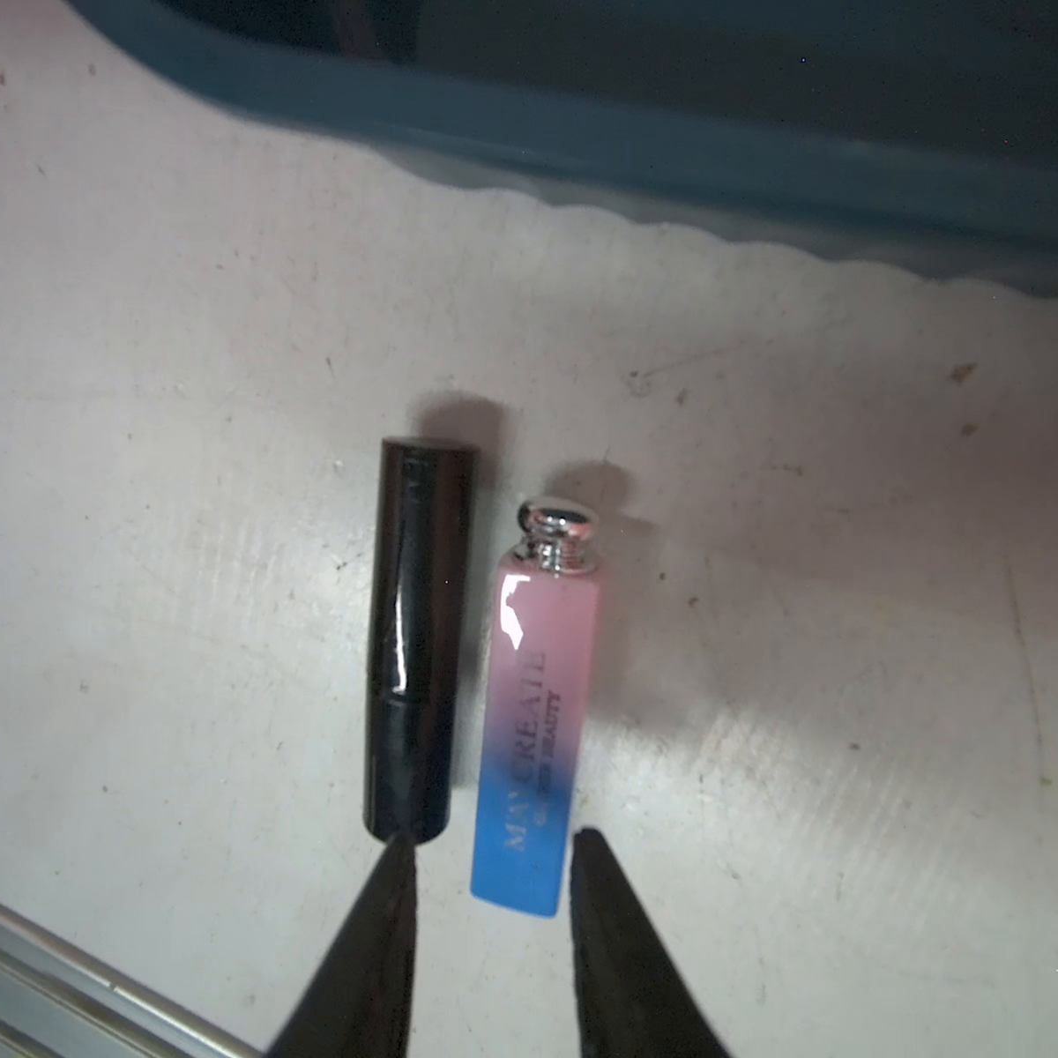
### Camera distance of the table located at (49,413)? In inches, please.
6.1 inches

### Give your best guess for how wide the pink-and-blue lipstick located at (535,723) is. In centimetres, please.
2.0 centimetres

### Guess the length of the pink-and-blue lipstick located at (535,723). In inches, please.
3.2 inches

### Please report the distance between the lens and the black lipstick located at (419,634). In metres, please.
0.122 metres

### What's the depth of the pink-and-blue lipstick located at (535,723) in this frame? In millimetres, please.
118 millimetres

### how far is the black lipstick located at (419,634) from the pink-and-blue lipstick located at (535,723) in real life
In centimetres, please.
2.9 centimetres

